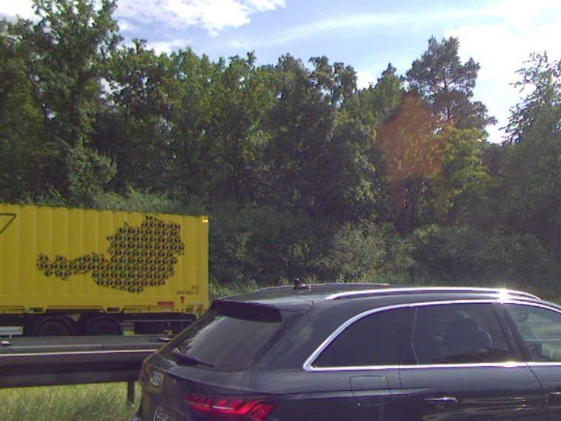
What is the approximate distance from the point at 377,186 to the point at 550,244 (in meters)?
12.9

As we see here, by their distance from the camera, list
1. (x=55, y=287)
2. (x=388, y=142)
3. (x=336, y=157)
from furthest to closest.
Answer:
(x=388, y=142)
(x=336, y=157)
(x=55, y=287)

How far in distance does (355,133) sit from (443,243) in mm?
8044

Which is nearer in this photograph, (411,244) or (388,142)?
(411,244)

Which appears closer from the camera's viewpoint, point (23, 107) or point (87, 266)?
point (87, 266)

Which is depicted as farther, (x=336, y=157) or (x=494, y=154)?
(x=494, y=154)

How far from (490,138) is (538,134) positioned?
724cm

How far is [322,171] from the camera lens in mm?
40463

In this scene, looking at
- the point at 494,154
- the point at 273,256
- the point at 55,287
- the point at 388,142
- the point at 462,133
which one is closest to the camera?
the point at 55,287

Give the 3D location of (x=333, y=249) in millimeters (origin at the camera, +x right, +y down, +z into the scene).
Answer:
(2870, 2026, 39306)

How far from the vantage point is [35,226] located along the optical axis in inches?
781

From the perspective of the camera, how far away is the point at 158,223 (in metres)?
21.3

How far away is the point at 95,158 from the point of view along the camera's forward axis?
36.8m

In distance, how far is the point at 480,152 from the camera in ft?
170

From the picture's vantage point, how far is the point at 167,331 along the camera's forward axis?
349 centimetres

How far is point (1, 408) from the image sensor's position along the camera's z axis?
6.76 m

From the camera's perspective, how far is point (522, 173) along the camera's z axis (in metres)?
51.5

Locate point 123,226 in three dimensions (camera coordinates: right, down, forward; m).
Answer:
(-4.36, 0.46, 20.87)

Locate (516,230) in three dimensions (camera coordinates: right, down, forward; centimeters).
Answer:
(1519, 127, 4605)

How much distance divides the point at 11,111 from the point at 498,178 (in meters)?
32.6

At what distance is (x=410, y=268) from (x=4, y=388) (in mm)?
34669

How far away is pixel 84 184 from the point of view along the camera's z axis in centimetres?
3741

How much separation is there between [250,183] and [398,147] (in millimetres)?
15127
